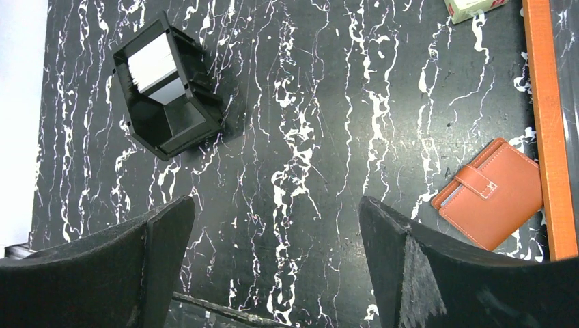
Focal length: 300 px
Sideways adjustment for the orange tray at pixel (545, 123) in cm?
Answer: Right 26.8 cm.
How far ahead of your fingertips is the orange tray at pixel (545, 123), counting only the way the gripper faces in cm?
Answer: Around 13.8 cm.
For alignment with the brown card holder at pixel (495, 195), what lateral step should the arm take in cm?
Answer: Right 22.9 cm.
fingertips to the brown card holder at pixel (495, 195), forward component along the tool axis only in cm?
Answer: Around 9.3 cm.
